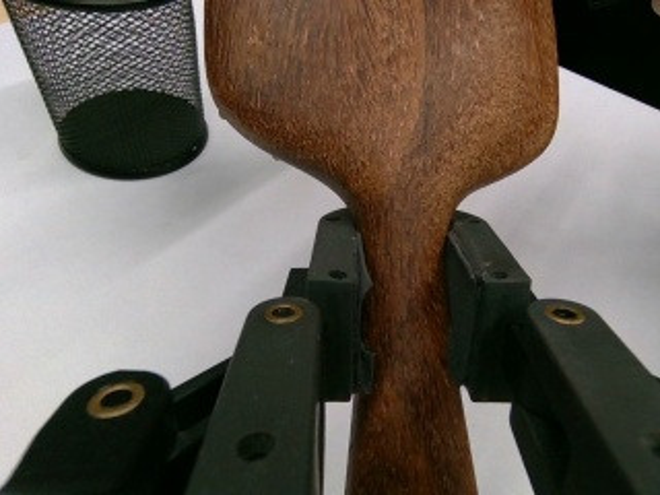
Is the spot at column 100, row 172 more distant from the camera than 13 cm?
Yes
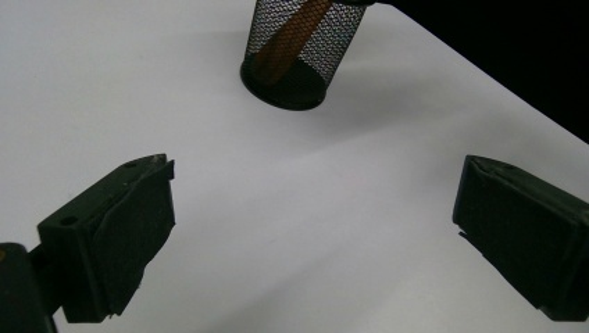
Is the spot at column 381, row 199 more distant from the camera than 10 cm?
Yes
